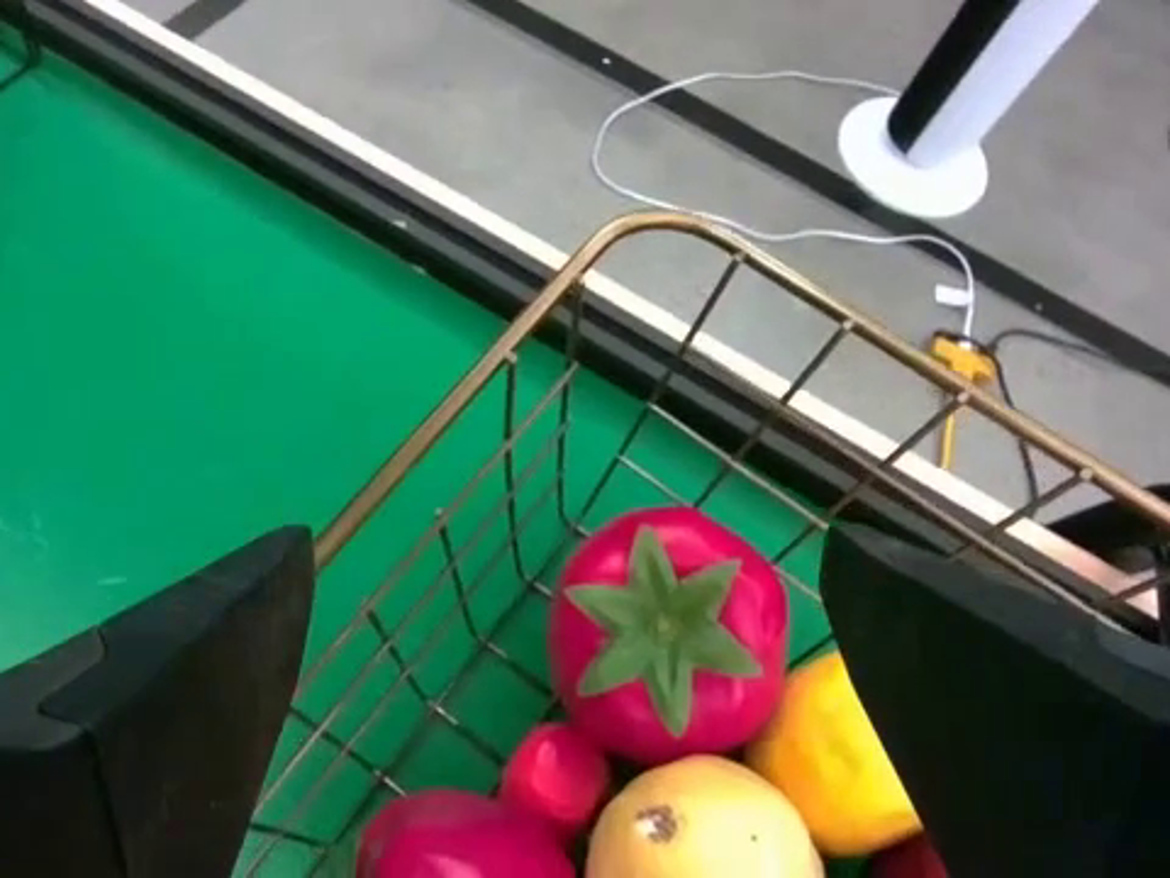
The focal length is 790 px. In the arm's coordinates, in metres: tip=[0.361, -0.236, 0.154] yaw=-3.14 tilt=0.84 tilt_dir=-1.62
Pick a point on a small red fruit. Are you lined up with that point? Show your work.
Small red fruit: pixel (556, 769)
Going straight down, the gripper lands at: (519, 721)
Offset right in the image ≈ 0.009 m
Offset up in the image ≈ -0.016 m
Image right, in the arm's axes = (cos(yaw), sin(yaw)) = (cos(-3.14), sin(-3.14)) = (-1.000, -0.002)
Image up, in the arm's axes = (-sin(yaw), cos(yaw)) = (0.002, -1.000)
Move = offset right · image right + offset up · image up = 0.009 · (-1.000, -0.002) + (-0.016) · (0.002, -1.000) = (-0.009, 0.016) m
Target = tip + move = (0.361, -0.236) + (-0.009, 0.016) = (0.352, -0.220) m
Distance to move = √((-0.009)² + 0.016²) = 0.018 m
Lined up (within 0.02 m)? 0.018 < 0.02, so yes
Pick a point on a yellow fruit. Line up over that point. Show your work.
Yellow fruit: pixel (698, 820)
Going straight down, the gripper lands at: (519, 721)
Offset right in the image ≈ 0.036 m
Offset up in the image ≈ -0.029 m
Image right, in the arm's axes = (cos(yaw), sin(yaw)) = (cos(-3.14), sin(-3.14)) = (-1.000, -0.002)
Image up, in the arm's axes = (-sin(yaw), cos(yaw)) = (0.002, -1.000)
Move = offset right · image right + offset up · image up = 0.036 · (-1.000, -0.002) + (-0.029) · (0.002, -1.000) = (-0.036, 0.029) m
Target = tip + move = (0.361, -0.236) + (-0.036, 0.029) = (0.325, -0.207) m
Distance to move = √((-0.036)² + 0.029²) = 0.046 m
Lined up before moving (within 0.02 m)? 0.046 ≥ 0.02, so no
